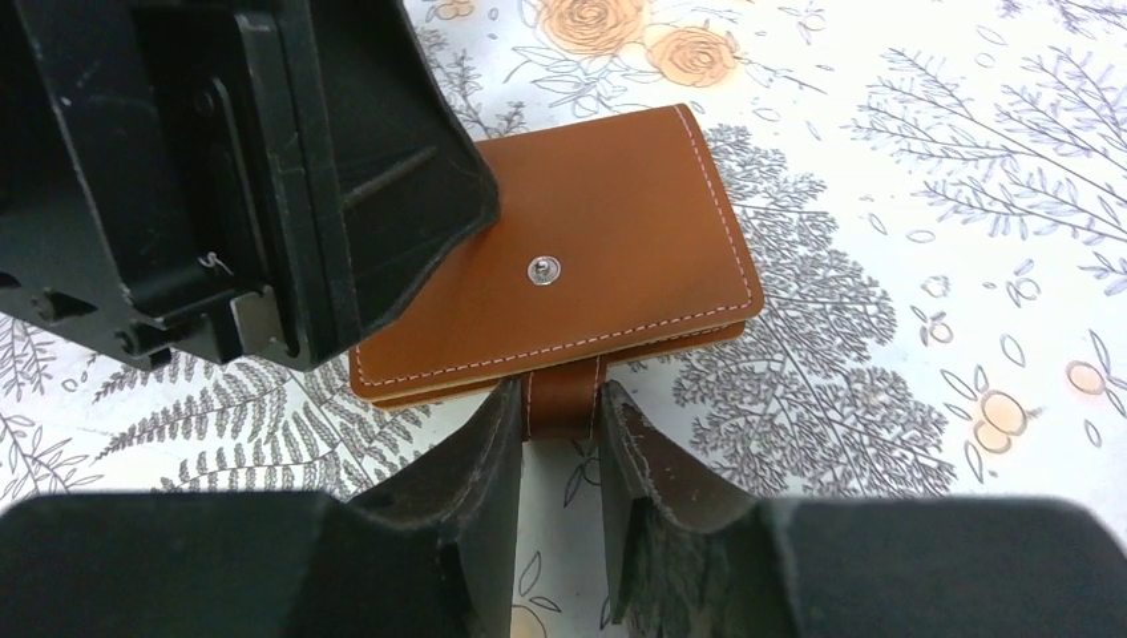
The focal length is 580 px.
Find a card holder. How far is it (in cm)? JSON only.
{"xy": [608, 278], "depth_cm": 14.5}
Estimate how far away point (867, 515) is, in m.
0.03
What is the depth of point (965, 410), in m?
0.15
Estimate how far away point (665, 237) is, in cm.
14.9
